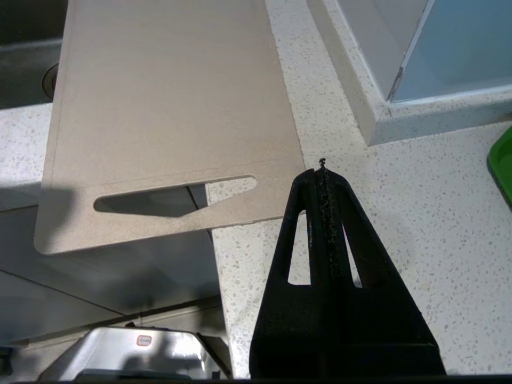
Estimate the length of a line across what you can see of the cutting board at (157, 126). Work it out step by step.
Real size ≈ 25.6 cm
Endpoints: (50, 126), (294, 126)
Size in the image = 294 − 50 = 244 px
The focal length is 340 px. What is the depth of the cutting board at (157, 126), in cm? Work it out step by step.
Distance from the camera = focal length × real size / size in the image = 340 × 25.6 / 244 = 35.7 cm
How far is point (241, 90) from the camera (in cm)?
38.5
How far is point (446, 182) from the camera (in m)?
0.34
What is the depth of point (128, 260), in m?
0.61
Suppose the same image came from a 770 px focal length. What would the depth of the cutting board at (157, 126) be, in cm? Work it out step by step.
Distance from the camera = focal length × real size / size in the image = 770 × 25.6 / 244 = 80.8 cm
